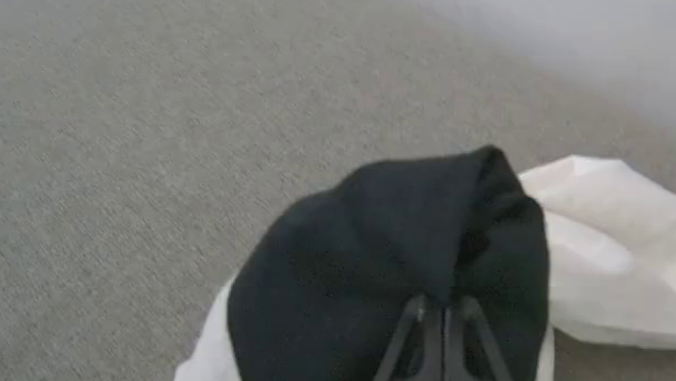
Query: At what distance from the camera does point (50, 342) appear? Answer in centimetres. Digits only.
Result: 27.0
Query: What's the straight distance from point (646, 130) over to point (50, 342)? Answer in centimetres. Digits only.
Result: 33.8
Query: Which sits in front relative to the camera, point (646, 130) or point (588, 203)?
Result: point (588, 203)
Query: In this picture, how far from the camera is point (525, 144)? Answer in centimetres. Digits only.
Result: 31.3
